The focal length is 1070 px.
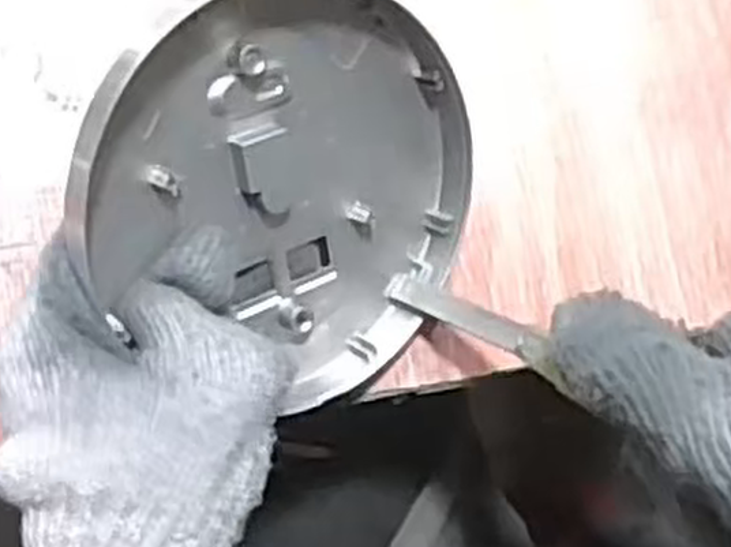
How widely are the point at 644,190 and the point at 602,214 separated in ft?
0.056

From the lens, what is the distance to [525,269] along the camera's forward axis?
0.382m

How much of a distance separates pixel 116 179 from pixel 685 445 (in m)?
0.167

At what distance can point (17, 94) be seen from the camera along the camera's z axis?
0.379 meters

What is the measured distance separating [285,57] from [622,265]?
0.460 feet

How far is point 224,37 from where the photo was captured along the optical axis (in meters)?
0.317

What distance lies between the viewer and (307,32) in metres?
0.331

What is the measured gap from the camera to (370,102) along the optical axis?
0.352 meters

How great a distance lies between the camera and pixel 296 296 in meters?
0.357

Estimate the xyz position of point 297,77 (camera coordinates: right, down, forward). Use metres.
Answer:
(-0.021, -0.062, 0.334)

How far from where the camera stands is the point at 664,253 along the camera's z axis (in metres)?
0.383

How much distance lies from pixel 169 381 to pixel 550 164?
0.163 meters

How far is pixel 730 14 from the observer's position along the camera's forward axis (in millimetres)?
385

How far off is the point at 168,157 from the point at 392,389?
11.9 centimetres

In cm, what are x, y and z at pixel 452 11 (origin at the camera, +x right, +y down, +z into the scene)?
(3.1, -9.4, 38.4)

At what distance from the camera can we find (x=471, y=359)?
38.0cm

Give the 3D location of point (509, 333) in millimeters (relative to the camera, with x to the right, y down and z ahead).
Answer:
(44, 18, 342)
